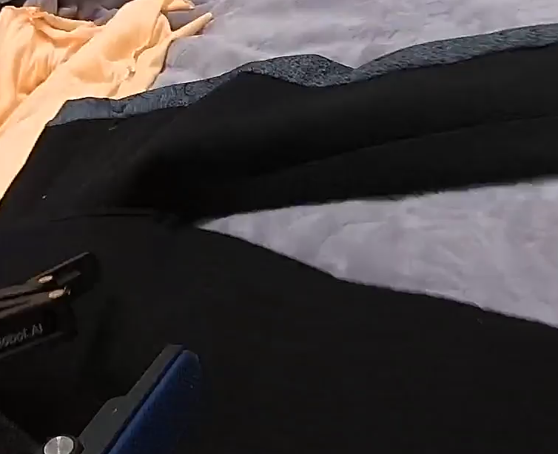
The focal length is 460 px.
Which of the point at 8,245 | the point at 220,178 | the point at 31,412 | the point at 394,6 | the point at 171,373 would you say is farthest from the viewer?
the point at 394,6

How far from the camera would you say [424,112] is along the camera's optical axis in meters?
0.186

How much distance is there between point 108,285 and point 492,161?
0.566ft

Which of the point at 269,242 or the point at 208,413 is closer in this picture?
the point at 208,413

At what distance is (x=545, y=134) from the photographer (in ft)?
0.523

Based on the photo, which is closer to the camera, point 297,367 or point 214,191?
point 297,367

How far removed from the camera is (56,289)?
159 millimetres

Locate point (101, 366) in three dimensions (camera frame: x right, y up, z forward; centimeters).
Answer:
(-7.3, -5.4, 16.5)

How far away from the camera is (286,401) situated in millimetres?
130

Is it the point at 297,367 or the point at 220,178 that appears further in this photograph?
the point at 220,178

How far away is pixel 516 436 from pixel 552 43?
0.690 ft

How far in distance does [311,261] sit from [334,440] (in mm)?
73

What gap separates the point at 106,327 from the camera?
177 mm

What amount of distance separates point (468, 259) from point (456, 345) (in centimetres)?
3.2

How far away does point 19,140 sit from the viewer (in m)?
0.445

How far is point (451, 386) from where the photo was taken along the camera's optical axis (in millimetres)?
114

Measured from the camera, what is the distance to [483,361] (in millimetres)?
115

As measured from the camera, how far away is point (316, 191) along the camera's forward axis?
7.61 inches

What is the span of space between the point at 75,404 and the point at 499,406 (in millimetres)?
150

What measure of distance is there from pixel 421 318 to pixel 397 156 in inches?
2.97

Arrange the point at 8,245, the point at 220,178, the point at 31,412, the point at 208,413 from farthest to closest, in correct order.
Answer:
the point at 8,245
the point at 220,178
the point at 31,412
the point at 208,413

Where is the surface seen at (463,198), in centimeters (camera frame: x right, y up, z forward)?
(6.9, 1.1, 16.0)

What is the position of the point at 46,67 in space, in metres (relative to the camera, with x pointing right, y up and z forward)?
(-0.360, 0.226, 0.587)
